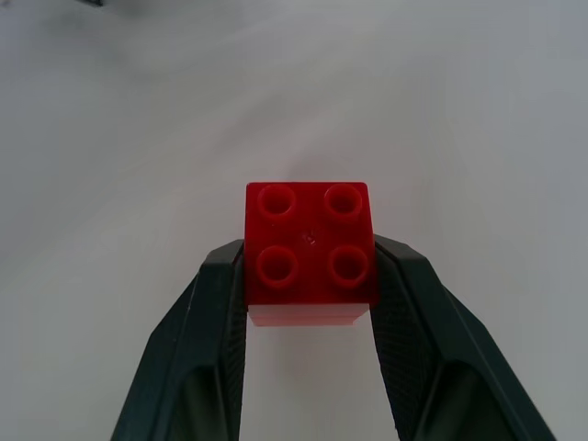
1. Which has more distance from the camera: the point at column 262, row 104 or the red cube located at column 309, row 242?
point at column 262, row 104
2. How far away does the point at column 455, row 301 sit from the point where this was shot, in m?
0.066
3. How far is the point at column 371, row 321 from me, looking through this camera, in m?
0.090
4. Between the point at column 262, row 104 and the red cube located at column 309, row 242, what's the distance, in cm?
11.6
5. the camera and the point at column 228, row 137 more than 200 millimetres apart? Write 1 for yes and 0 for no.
0
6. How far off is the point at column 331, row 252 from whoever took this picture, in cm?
8.4
